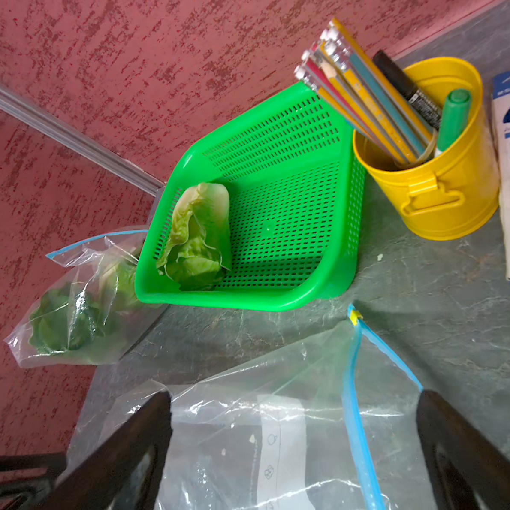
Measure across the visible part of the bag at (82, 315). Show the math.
Real size ~ 18.3 cm
Edge pixels: (67, 246), (94, 364)
Apparent size = sqrt((94 - 67)**2 + (364 - 246)**2) = 121 px
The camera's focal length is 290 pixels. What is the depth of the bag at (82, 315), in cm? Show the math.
Distance from the camera = focal length * real size / apparent size = 290 * 18.3 / 121 = 43.9 cm
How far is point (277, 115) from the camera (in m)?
0.396
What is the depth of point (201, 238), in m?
0.397
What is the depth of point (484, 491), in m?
0.064
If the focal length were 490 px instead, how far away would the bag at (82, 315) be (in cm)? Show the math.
Distance from the camera = focal length * real size / apparent size = 490 * 18.3 / 121 = 74.1 cm
